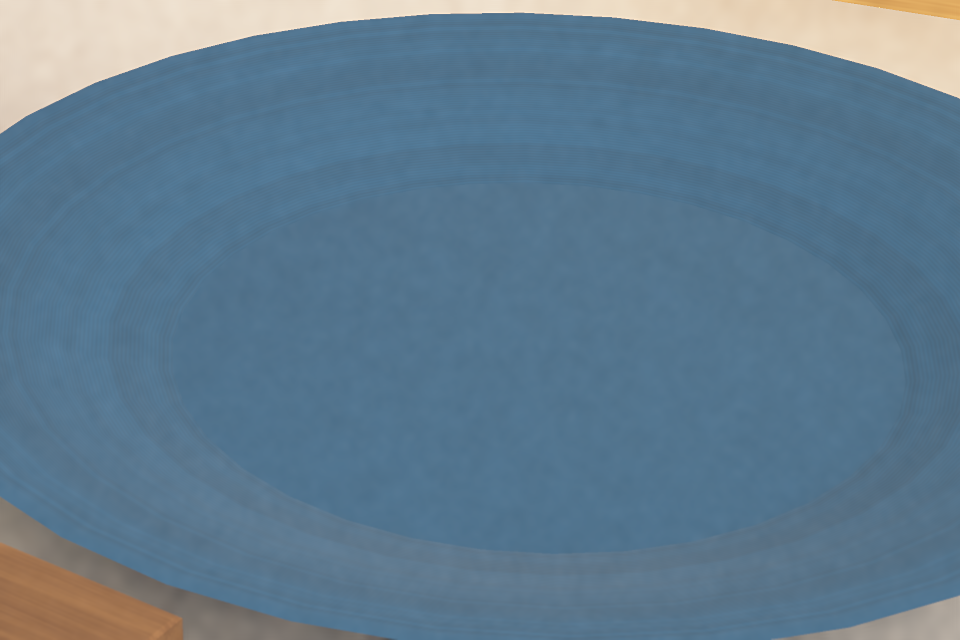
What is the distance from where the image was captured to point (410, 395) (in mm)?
456

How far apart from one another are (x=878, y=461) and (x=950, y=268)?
6.8cm

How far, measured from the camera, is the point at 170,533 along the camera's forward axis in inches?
15.49

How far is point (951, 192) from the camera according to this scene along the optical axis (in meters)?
0.511

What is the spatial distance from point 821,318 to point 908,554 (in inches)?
3.84

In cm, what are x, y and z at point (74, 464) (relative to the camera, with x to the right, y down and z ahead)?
(-6.7, 2.4, 41.2)

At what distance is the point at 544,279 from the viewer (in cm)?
49.6

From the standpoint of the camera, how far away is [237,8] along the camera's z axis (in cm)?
62.4

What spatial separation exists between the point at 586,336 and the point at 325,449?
2.50 inches

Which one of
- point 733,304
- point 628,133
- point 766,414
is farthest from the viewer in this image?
point 628,133

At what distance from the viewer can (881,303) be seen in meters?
0.490

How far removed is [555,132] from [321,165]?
0.174ft

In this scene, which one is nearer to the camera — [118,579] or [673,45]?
[118,579]

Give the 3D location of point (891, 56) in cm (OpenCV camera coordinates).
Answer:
(10.0, -6.4, 60.8)

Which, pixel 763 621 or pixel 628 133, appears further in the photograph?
pixel 628 133

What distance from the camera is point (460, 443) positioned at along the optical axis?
1.451 feet

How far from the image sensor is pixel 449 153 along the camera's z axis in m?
0.538
